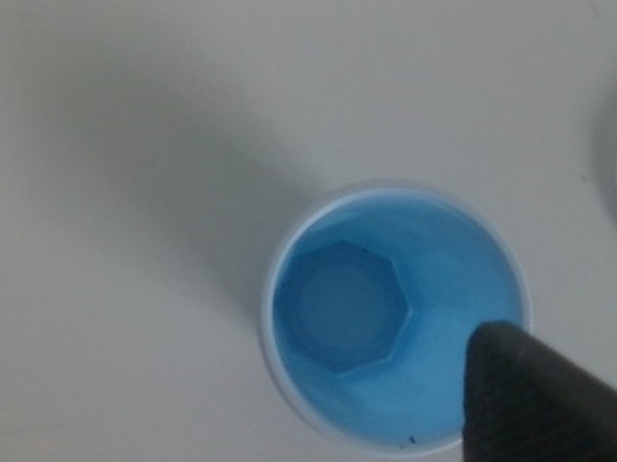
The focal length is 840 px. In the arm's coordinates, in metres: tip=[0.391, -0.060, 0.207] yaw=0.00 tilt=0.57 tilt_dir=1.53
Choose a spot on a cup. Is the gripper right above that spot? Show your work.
Cup: at (393, 274)
Where the gripper would land: (200, 359)
Error right in the image ≈ 0.068 m
Error up in the image ≈ 0.026 m
Image right, in the arm's axes = (cos(yaw), sin(yaw)) = (cos(0.00), sin(0.00)) = (1.000, 0.000)
Image up, in the arm's axes = (-sin(yaw), cos(yaw)) = (0.000, 1.000)
Move = error right · image right + error up · image up = 0.068 · (1.000, 0.000) + 0.026 · (0.000, 1.000) = (0.068, 0.026) m
New position = tip + move = (0.391, -0.060) + (0.068, 0.026) = (0.459, -0.034) m
Distance to move = √(0.068² + 0.026²) = 0.073 m
Lined up (within 0.02 m)? 0.073 ≥ 0.02, so no
